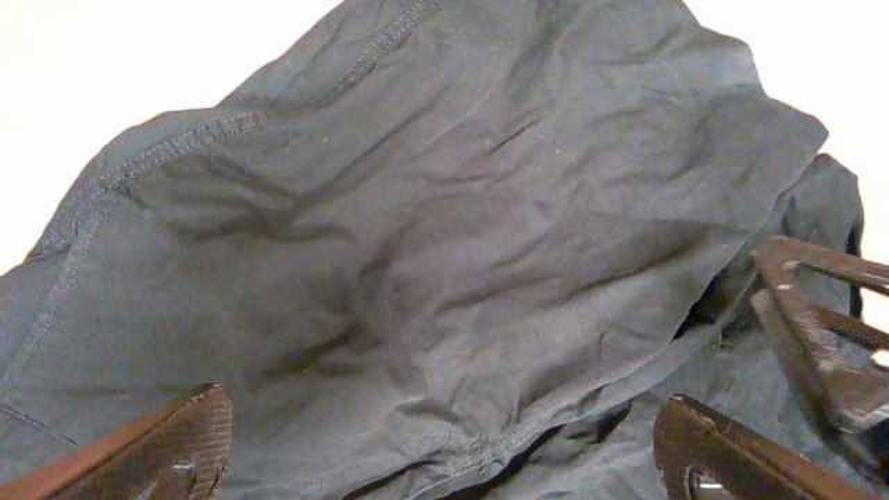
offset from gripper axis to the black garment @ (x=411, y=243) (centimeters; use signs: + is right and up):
-2.1, -4.6
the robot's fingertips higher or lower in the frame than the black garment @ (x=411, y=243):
lower
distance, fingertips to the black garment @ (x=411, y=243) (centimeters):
18.8
